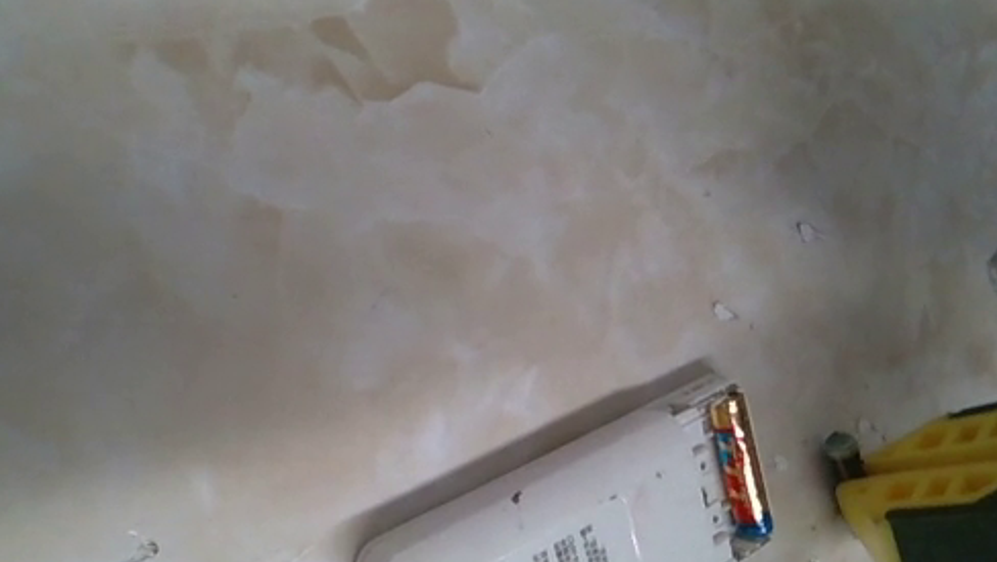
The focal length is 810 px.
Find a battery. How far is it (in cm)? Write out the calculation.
Pixel: (730, 419)
Endpoints: (723, 395), (757, 538)
Size in the image = √((757 - 723)² + (538 - 395)²) = 147 px
Physical size ≈ 4.1 cm
Depth = focal length × physical size / size in the image = 810 × 4.1 / 147 = 22.6 cm
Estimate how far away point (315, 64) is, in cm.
18.2
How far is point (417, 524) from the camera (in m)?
0.185
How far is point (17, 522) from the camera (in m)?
0.149
